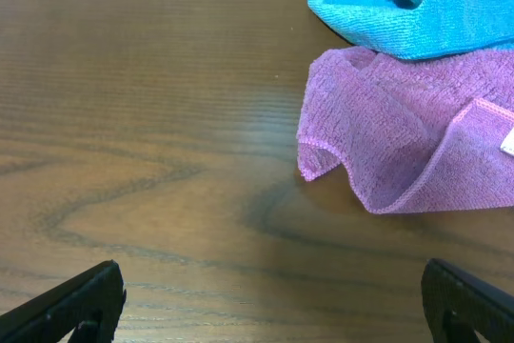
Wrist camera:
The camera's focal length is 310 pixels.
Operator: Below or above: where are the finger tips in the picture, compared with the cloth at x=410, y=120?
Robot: below
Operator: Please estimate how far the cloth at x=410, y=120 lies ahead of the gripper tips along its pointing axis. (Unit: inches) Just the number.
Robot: 5.6
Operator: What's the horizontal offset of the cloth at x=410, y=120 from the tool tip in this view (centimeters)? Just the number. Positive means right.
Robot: +10.0
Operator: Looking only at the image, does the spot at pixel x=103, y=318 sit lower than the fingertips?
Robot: yes
